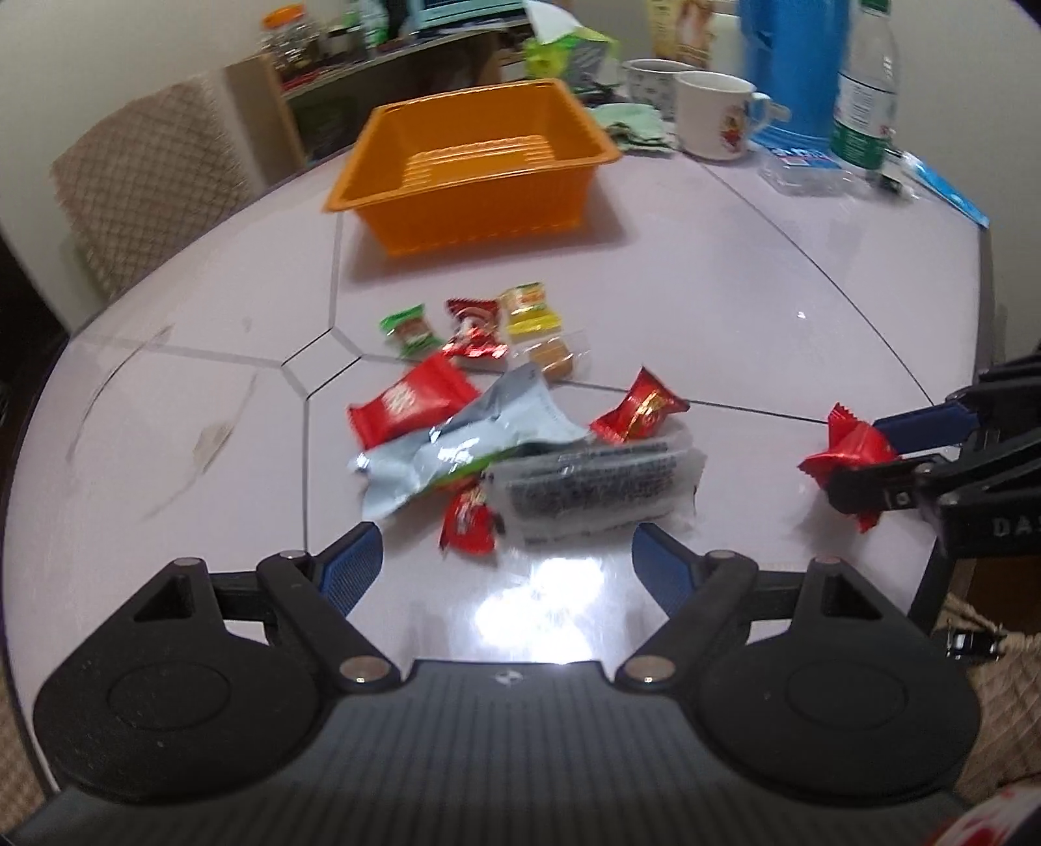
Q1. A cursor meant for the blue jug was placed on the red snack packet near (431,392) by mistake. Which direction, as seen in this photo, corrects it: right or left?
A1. Right

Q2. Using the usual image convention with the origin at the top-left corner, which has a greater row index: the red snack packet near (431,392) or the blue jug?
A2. The red snack packet

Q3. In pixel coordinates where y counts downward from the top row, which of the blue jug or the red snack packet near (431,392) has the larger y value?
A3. The red snack packet

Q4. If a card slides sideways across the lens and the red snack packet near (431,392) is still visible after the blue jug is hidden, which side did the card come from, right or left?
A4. Right

